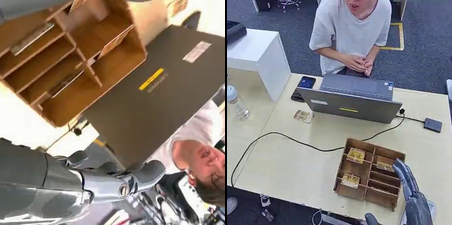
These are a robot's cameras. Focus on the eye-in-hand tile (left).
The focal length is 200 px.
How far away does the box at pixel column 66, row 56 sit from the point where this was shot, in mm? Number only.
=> 302
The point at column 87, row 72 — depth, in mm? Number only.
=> 335
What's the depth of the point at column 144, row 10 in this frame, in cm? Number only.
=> 46.8
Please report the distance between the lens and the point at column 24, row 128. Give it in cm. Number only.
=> 46.9
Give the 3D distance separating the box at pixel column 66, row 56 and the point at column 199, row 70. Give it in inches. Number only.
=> 11.5
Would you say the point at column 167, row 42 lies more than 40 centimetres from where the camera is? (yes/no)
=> Yes
